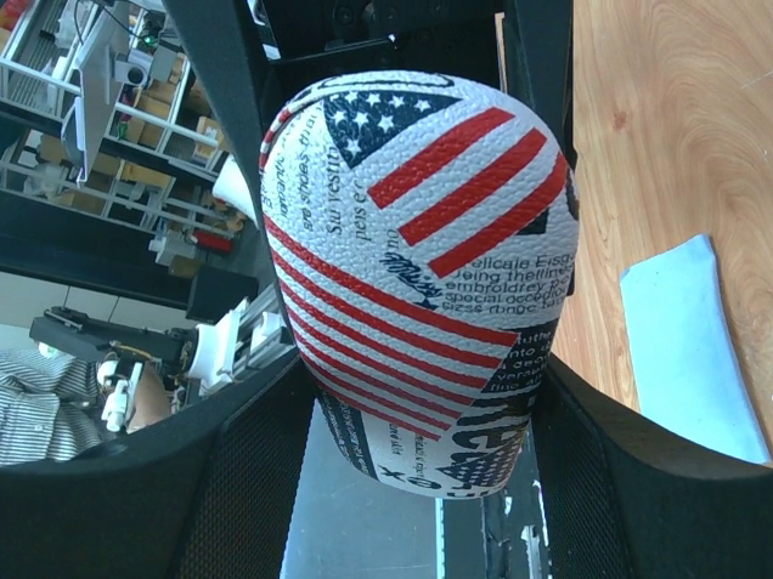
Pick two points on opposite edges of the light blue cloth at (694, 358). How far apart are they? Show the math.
Physical size: about 6.3 cm
Edges: (634, 375), (731, 348)
Apparent size = sqrt((731 - 634)^2 + (375 - 348)^2) = 101 px
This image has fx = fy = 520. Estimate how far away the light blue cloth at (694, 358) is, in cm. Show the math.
Distance = focal length * physical size / apparent size = 520 * 6.3 / 101 = 32.4 cm
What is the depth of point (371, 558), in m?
0.533
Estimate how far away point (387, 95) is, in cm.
8.2
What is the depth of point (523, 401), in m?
0.118
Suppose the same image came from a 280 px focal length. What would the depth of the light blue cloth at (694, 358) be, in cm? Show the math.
Distance = focal length * physical size / apparent size = 280 * 6.3 / 101 = 17.5 cm
